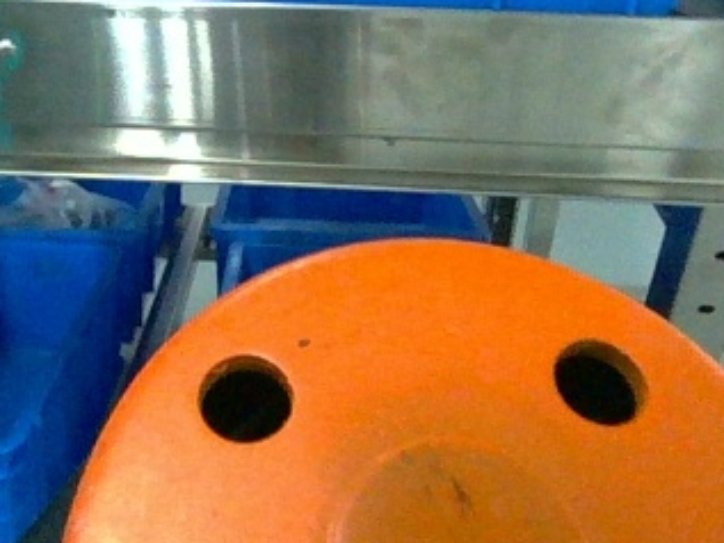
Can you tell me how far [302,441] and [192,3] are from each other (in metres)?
0.40

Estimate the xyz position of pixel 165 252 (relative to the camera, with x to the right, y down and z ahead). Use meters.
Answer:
(-0.309, -0.030, 1.421)

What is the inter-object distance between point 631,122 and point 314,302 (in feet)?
1.41

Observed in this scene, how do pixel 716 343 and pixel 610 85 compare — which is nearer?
pixel 610 85

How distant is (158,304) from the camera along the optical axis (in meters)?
1.28

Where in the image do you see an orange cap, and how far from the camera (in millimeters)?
[464, 512], 79 millimeters

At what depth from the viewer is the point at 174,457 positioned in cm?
8.1

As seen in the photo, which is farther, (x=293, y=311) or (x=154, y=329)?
(x=154, y=329)

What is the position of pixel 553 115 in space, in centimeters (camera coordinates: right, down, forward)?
(9.7, -8.1, 48.2)

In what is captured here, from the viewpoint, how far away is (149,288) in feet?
4.25

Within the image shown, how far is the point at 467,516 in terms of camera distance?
0.08m

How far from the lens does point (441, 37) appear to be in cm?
45.8

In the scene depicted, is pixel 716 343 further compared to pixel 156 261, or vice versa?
pixel 156 261

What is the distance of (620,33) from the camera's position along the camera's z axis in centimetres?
46.4

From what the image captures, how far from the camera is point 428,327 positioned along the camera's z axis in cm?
8.8

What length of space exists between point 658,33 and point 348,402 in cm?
42.9

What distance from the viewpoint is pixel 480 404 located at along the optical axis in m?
0.08
